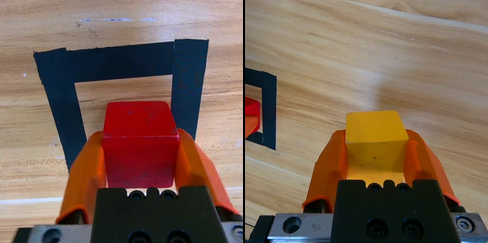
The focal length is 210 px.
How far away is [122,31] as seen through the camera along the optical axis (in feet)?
0.394

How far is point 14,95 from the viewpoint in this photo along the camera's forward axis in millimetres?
142

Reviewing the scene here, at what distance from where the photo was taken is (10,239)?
235 millimetres

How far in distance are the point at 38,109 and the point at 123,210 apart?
0.103 m

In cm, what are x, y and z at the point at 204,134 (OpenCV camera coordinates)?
(6.2, 1.0, 15.7)

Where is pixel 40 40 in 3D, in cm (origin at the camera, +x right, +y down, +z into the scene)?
(-4.6, -4.6, 12.3)

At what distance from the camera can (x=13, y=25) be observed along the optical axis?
0.390 feet

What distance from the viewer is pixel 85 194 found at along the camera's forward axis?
0.087 m

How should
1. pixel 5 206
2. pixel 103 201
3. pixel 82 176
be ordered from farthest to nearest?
pixel 5 206 > pixel 82 176 > pixel 103 201

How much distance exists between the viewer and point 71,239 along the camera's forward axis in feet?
0.231

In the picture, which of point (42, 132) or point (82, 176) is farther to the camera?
point (42, 132)

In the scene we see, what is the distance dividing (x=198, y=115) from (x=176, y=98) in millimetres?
22

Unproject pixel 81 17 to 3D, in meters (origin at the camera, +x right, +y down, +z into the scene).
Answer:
(-0.021, -0.056, 0.116)

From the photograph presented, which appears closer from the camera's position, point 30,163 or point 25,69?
point 25,69

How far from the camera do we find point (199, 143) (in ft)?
0.531

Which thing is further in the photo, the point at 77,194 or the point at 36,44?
the point at 36,44

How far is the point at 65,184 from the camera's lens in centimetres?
18.7

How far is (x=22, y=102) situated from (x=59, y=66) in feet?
0.126

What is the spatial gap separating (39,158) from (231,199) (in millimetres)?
177

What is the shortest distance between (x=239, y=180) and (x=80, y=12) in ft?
0.593

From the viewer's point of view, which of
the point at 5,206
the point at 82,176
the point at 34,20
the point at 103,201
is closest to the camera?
the point at 103,201

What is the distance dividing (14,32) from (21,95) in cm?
3.9

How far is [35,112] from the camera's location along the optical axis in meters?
0.148
